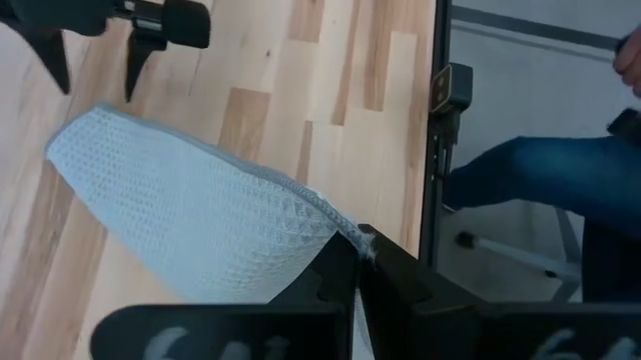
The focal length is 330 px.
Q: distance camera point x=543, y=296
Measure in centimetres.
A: 116.8 centimetres
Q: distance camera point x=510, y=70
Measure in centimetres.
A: 135.8 centimetres
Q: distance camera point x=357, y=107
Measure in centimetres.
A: 38.1 centimetres
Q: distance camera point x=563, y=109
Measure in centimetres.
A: 134.3 centimetres
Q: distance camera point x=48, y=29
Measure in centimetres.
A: 25.6 centimetres
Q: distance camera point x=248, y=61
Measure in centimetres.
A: 38.1 centimetres
